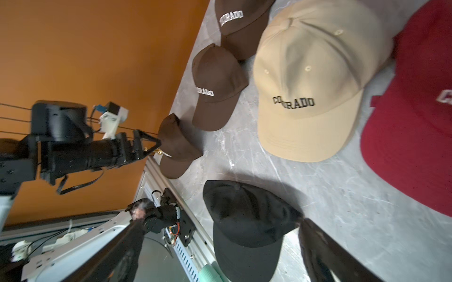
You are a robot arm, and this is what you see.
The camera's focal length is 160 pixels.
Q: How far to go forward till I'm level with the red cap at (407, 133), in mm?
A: 122 mm more.
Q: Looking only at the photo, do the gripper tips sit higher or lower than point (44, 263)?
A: In the photo, the gripper tips appear higher than point (44, 263).
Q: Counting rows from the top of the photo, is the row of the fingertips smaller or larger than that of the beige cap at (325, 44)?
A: The row number is larger for the fingertips.
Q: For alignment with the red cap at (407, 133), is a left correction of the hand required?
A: no
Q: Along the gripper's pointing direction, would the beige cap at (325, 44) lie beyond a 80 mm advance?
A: yes
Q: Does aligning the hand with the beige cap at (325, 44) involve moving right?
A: yes
